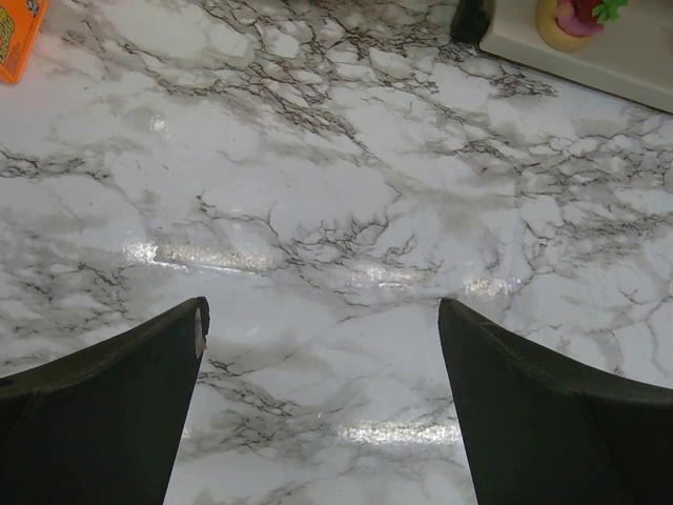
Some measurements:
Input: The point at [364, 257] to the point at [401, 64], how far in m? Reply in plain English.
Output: Looks like 0.174 m.
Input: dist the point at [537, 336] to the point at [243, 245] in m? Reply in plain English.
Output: ~0.257 m
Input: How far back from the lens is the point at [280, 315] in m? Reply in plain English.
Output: About 0.307 m.
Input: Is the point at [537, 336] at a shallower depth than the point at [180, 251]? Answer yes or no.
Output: No.
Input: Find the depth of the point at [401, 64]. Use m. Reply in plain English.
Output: About 0.358 m.
